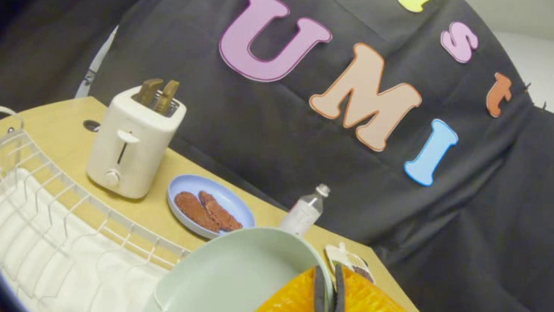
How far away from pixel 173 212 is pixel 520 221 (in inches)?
53.91

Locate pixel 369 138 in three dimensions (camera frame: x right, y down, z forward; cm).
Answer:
(32.6, -7.4, 82.1)

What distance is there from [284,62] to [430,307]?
1350mm

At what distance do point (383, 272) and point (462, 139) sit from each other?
762 mm

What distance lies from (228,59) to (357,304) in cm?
80.4

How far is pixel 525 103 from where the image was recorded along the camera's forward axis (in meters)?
0.868

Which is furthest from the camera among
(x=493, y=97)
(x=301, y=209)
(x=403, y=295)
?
(x=493, y=97)

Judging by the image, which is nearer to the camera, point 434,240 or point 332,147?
point 332,147

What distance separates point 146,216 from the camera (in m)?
0.395

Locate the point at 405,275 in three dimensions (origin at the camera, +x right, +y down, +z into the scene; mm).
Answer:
(615, 698, 960)

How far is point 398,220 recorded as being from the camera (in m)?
0.869

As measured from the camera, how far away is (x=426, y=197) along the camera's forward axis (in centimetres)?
87.1

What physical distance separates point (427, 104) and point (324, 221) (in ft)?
2.219

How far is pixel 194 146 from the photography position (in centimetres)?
78.5

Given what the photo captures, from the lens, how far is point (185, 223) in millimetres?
418

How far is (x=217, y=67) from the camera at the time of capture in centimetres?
73.3

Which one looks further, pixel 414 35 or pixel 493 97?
pixel 493 97

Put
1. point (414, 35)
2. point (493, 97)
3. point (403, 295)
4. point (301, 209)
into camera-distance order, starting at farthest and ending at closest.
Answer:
point (493, 97)
point (414, 35)
point (403, 295)
point (301, 209)

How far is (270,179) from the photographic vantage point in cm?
82.4

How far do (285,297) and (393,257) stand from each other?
1.068 meters

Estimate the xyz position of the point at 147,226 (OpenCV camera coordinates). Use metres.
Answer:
(-0.238, 0.134, 0.374)

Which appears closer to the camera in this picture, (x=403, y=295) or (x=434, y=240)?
(x=403, y=295)

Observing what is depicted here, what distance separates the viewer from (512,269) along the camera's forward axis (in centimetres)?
57.4
